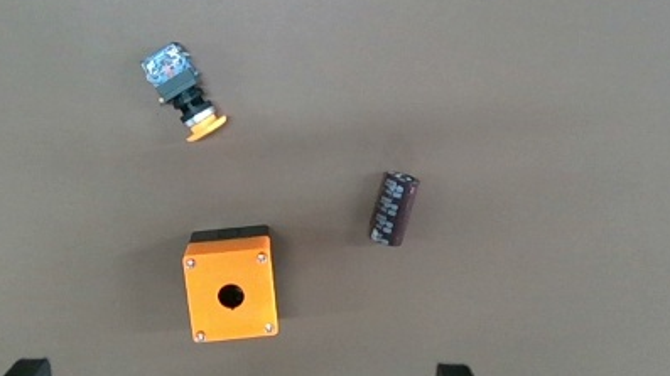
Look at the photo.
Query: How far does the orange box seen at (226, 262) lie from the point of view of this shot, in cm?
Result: Approximately 53.6 centimetres
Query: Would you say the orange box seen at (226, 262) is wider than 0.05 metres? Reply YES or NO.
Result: YES
